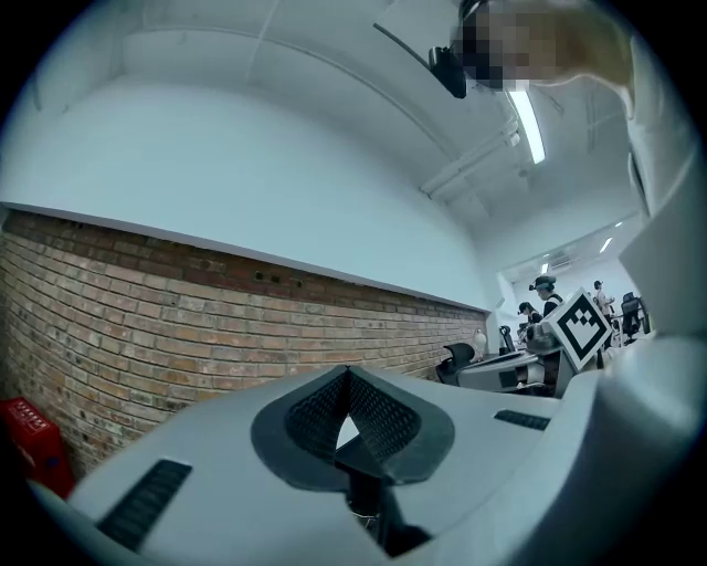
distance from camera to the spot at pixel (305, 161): 924 mm.
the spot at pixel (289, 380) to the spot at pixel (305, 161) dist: 1222 mm.
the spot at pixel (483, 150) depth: 1321 mm.
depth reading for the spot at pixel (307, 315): 805 mm.
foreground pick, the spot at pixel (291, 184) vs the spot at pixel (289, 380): The spot at pixel (289, 380).
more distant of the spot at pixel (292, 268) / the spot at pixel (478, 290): The spot at pixel (478, 290).
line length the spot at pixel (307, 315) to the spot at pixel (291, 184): 721 mm.
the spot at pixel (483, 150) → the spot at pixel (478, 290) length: 1881 mm.
